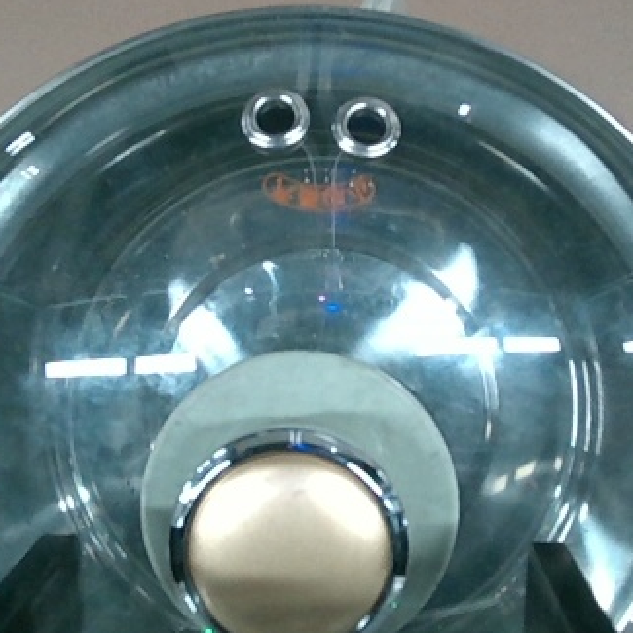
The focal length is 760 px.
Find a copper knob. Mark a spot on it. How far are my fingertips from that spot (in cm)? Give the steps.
Where the fingertips would meet: at (305, 582), depth: about 16.4 cm
Copper knob: at (289, 546), depth: about 13.6 cm
Ahead = object depth - fingertip depth = 13.6 - 16.4 = -2.8 cm
Right of the fingertips: about -0.1 cm
Down from the fingertips: about -1.7 cm
Total distance = sqrt(ahead^2 + right^2 + down^2) = sqrt((-2.8)^2 + (-0.1)^2 + (-1.7)^2) = 3.3 cm
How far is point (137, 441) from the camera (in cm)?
19.6
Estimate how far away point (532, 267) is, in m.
0.198
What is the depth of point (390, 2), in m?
0.318
